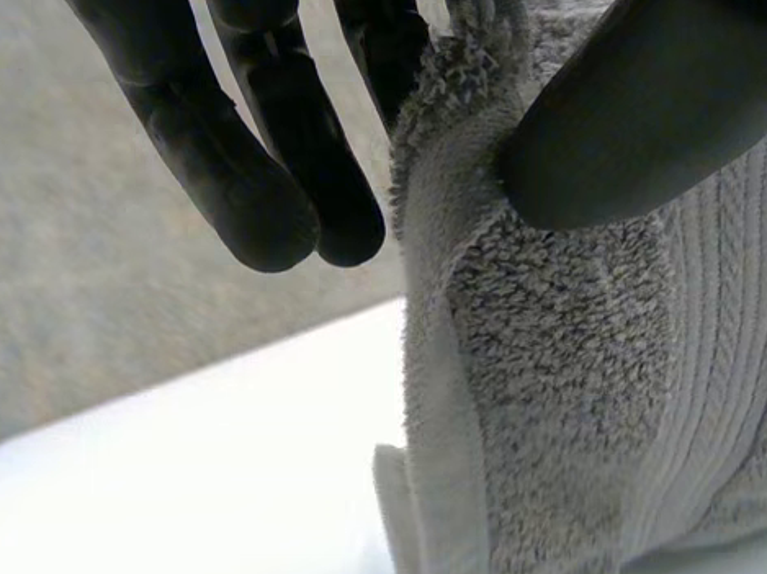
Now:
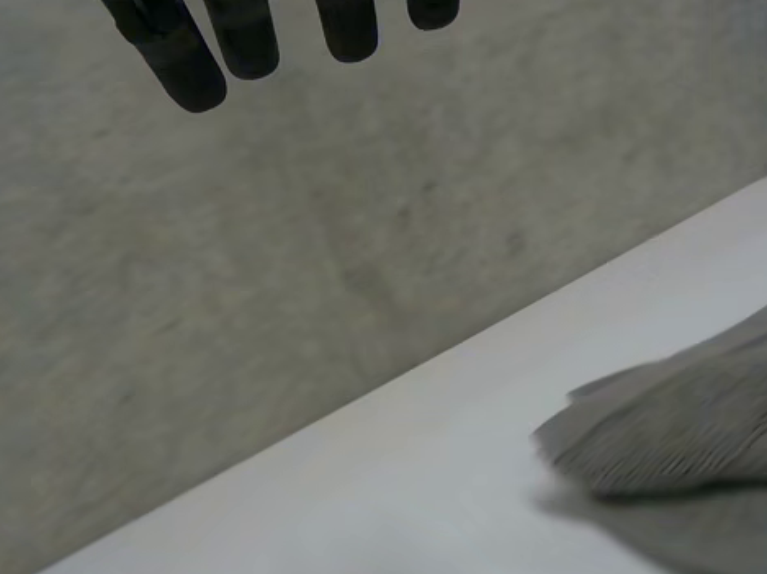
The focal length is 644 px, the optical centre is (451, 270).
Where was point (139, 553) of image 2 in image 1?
[297, 366]
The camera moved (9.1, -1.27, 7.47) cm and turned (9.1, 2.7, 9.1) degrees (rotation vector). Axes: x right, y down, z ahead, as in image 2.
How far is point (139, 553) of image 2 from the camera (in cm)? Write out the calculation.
In image 1: (297, 366)
Lens distortion: small
Corrected for the turn = (297, 366) rotated by (-9.1, -2.7, -9.1) degrees = (284, 503)
Disparity in x = 284 - 139 = 145 px
Pixels from centre = 284 - 451 = -167 px
Depth = (focal length × move right - pixels from centre × move ahead) / disparity = (644 × 9.1 - (-167) × 7.47) / 145 = (5860.4 - (-1247.49)) / 145 = 7107.89 / 145 = 49.0 cm
